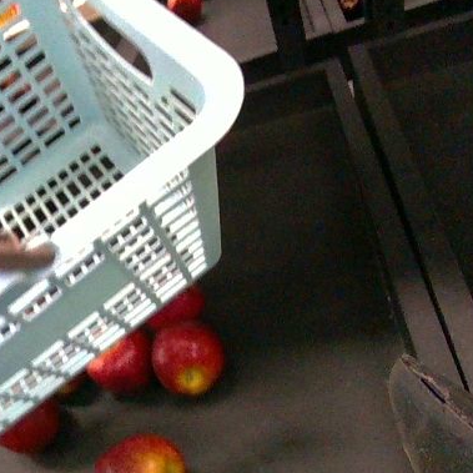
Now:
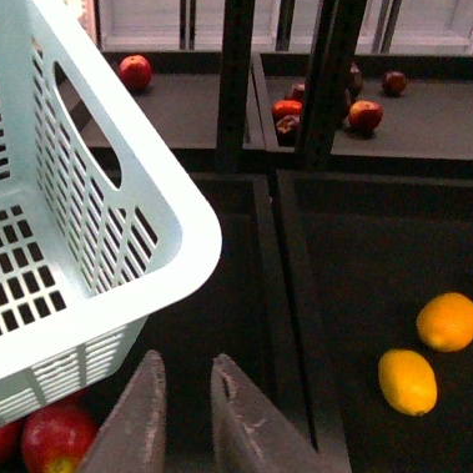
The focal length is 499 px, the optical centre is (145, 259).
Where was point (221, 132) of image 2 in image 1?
[278, 29]
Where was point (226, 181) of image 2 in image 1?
[296, 77]
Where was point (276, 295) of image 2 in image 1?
[370, 171]
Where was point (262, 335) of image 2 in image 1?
[365, 215]
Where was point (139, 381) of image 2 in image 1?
on the gripper
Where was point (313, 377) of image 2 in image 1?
[424, 238]
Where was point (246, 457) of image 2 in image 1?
on the gripper
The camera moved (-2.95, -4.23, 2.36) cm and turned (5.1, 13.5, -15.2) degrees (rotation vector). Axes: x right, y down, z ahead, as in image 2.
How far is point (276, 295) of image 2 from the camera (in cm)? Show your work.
Same point in image 1: (370, 171)
Lens distortion: small
Without the rotation = (370, 171) rotated by (-5.1, -13.5, 15.2) degrees = (248, 263)
Disparity in y = 263 - 295 = -32 px
Pixels from centre = 263 - 259 = 4 px
Depth = (focal length × move down - pixels from centre × move ahead) / disparity = (499 × (-4.23) - 4 × 2.36) / (-32) = (-2110.77 - 9.44) / (-32) = -2120.21 / (-32) = 66.3 cm
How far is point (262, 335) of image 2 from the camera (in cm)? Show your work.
Same point in image 1: (365, 215)
Lens distortion: small
Without the rotation = (365, 215) rotated by (-5.1, -13.5, 15.2) degrees = (235, 301)
Disparity in y = 301 - 335 = -34 px
Pixels from centre = 301 - 259 = 42 px
Depth = (focal length × move down - pixels from centre × move ahead) / disparity = (499 × (-4.23) - 42 × 2.36) / (-34) = (-2110.77 - 99.12) / (-34) = -2209.89 / (-34) = 65.0 cm
